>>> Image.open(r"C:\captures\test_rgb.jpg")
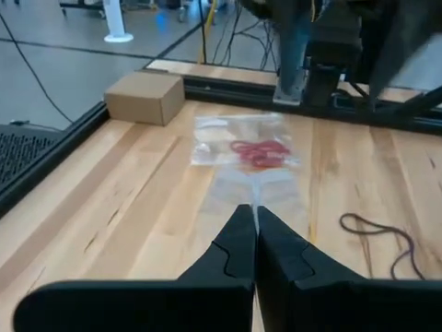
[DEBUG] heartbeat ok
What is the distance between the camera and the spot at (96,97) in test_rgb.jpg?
I'd say 228.2 centimeters.
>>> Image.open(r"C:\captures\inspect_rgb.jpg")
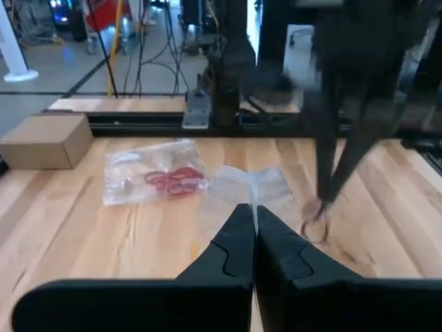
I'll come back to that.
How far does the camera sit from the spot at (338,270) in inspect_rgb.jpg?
About 6.0 centimeters.
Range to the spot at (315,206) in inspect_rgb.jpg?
About 43.0 centimeters from the camera.
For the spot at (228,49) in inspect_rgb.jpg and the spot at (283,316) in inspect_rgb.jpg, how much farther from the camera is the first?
Close to 41.7 centimeters.
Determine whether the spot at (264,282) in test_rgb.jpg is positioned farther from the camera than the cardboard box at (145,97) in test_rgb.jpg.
No
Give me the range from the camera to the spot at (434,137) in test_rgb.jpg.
50.9 centimeters, roughly.
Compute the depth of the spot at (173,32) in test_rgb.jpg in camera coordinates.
354.2 centimeters from the camera.
